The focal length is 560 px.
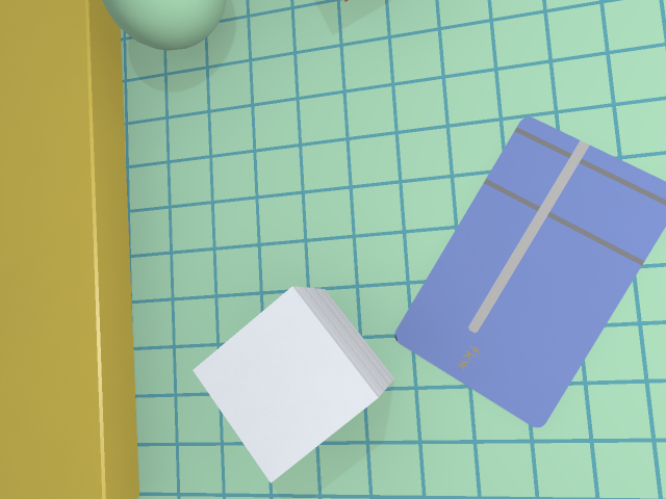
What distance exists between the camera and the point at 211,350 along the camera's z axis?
0.657 feet

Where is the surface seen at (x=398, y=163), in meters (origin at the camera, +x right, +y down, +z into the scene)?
(0.022, -0.029, 0.191)

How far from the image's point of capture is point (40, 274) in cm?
19.5

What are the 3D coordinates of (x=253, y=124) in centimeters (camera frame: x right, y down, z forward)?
(-2.9, -4.6, 20.5)

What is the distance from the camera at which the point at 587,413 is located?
17.1cm

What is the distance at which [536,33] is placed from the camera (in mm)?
185

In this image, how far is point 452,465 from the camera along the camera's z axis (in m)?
0.178

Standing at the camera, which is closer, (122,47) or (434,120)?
(434,120)

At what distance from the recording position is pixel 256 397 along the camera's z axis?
0.509 feet

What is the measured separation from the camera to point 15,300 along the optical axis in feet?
0.643

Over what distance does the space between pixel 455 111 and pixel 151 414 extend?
152mm

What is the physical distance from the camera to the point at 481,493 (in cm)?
17.6

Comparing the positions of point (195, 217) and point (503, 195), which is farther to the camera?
point (195, 217)

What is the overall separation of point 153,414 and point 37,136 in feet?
0.356

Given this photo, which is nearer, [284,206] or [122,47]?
[284,206]

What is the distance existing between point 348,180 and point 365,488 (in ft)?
0.340

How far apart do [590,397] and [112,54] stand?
8.15 inches
